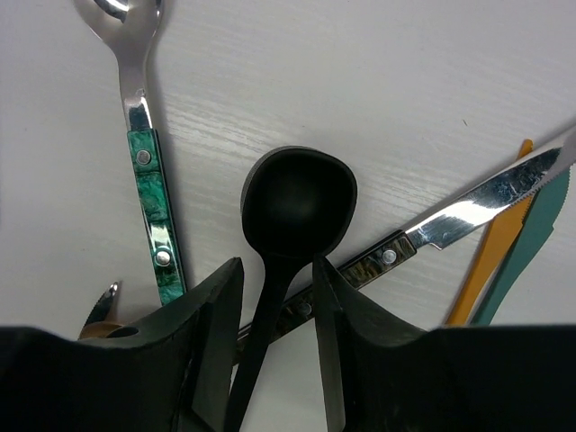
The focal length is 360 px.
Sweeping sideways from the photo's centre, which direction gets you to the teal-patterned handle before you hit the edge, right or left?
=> left
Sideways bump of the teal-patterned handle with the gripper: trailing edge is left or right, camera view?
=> right
